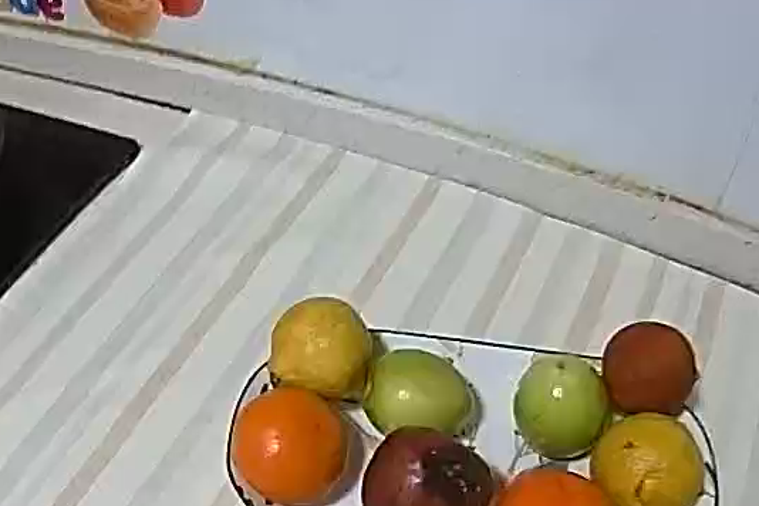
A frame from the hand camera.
[request] If the photo were cut vertically halfway between the yellow citrus and the reddish-orange fruit seen at [651, 368], would the reddish-orange fruit seen at [651, 368] be on the right or left piece?
[reply] right
[request] If the frame stays fixed, which way must the picture move to put the reddish-orange fruit seen at [651, 368] in the centre, right or left?
[reply] left
[request] Which of the reddish-orange fruit seen at [651, 368] or the orange seen at [293, 445] sits with a smaller gap to the image's lower border?
[reply] the orange
[request] Would a line sliding down from the top of the photo reach the reddish-orange fruit seen at [651, 368] before the orange seen at [293, 445]?
[reply] yes
